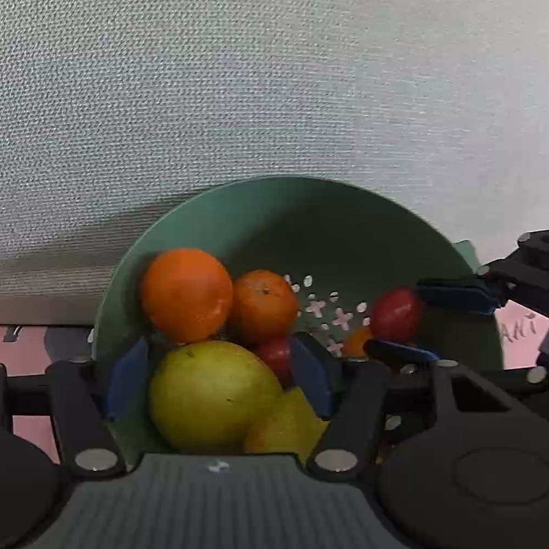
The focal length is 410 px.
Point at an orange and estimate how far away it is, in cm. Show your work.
Pixel: (186, 290)
Edges: (146, 271), (226, 317)
Apparent span = sqrt((226 - 146)^2 + (317 - 271)^2) = 92 px
Real span ≈ 4.6 cm
Distance = focal length * real span / apparent span = 410 * 4.6 / 92 = 20.5 cm
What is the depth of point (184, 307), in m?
0.191
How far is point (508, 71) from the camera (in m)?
0.224
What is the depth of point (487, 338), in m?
0.169
